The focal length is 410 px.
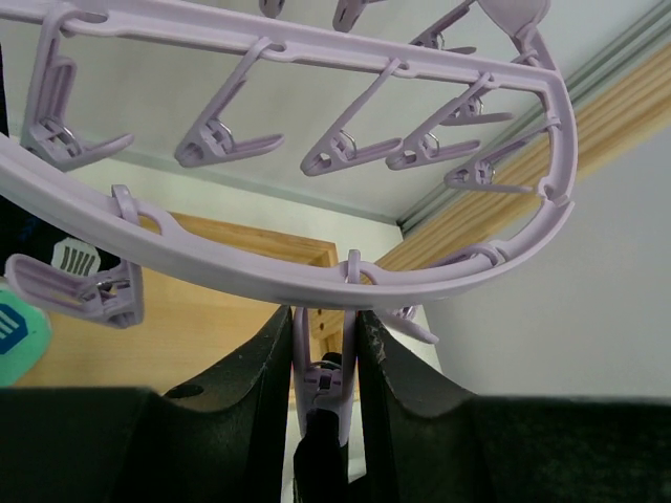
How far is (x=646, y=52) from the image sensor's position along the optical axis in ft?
1.825

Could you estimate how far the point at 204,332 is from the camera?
50.5cm

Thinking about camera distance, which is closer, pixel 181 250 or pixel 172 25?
pixel 181 250

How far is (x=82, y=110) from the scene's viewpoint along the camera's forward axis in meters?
0.516

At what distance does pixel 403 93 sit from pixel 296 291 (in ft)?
1.788

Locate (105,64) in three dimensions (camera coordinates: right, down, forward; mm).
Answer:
(-266, -220, 469)

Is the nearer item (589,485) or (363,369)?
(589,485)

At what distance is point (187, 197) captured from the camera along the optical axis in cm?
59.9

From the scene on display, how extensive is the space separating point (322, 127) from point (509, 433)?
0.624 m

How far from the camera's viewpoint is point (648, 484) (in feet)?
0.098

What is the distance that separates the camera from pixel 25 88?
0.477 metres

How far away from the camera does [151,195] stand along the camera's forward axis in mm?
566

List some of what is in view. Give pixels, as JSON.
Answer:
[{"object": "hanger", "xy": [315, 47]}]

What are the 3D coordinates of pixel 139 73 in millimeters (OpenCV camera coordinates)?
(-234, -217, 488)

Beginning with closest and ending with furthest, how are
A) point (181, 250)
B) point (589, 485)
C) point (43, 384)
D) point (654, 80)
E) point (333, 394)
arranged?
point (589, 485)
point (181, 250)
point (333, 394)
point (654, 80)
point (43, 384)

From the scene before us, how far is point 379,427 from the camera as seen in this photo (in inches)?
3.14

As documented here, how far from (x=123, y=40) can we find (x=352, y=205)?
18.50 inches

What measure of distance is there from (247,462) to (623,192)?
0.665 meters
